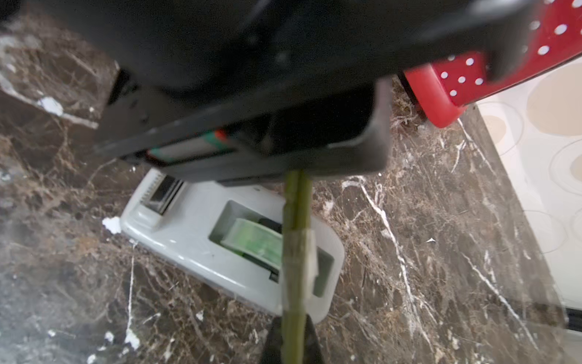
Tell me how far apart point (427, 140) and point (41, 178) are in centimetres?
35.4

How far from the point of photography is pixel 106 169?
0.13 metres

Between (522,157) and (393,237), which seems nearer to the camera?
(393,237)

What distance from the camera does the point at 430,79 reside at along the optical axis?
0.880 feet

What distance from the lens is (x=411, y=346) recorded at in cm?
23.5

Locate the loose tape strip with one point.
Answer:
(308, 259)

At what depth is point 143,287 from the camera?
0.437 feet

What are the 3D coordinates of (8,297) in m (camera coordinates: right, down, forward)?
(-0.124, 0.047, 0.107)

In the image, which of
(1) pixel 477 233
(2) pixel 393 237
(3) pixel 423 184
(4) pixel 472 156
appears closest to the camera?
(2) pixel 393 237

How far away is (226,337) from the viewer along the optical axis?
5.93 inches

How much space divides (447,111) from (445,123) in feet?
0.06

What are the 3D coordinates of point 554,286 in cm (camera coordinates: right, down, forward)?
(50.6, 18.8, 47.1)

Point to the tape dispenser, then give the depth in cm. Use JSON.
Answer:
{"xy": [202, 236], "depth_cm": 11.9}

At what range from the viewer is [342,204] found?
21.9 cm

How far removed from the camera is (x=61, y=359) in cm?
11.2

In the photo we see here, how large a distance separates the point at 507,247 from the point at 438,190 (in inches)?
7.74

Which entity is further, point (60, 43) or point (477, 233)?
point (477, 233)

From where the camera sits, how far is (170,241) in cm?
11.5

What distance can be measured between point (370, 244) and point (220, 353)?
0.15m
